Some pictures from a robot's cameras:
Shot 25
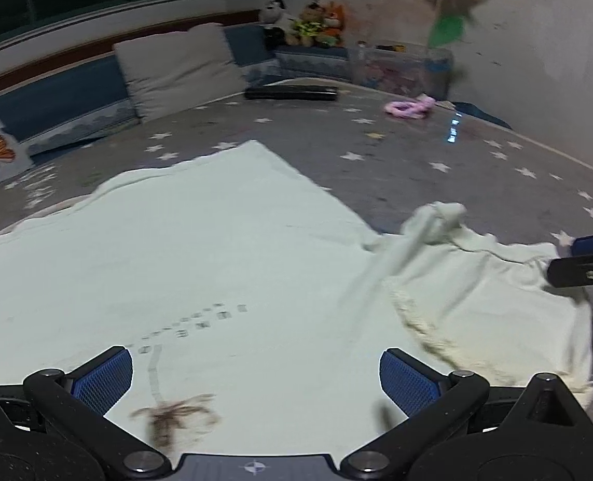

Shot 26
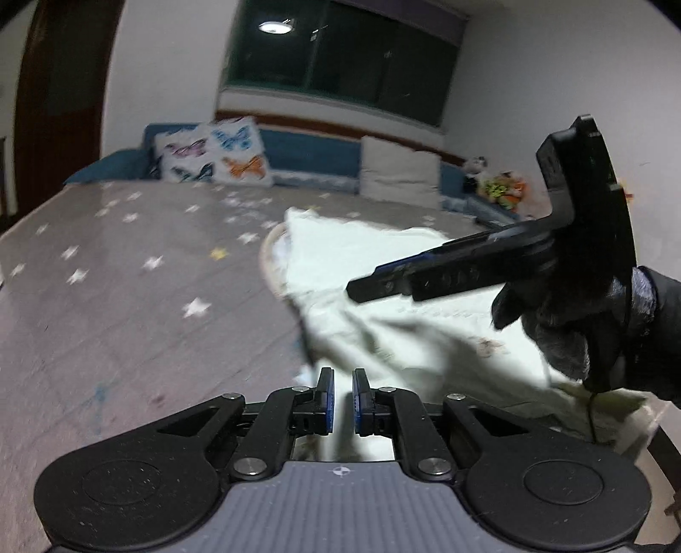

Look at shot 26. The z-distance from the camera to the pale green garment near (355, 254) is 41.4 centimeters.
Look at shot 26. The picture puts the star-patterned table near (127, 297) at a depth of 23.5 centimeters.
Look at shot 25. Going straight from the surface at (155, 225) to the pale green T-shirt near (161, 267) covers 5.9 centimeters.
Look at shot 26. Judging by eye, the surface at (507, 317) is 19.7 centimeters from the camera.
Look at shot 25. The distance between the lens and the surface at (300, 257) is 26.4 centimeters.
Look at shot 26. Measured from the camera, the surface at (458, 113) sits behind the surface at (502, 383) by 225.9 centimeters.
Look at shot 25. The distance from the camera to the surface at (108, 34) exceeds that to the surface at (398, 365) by 192.8 centimeters.
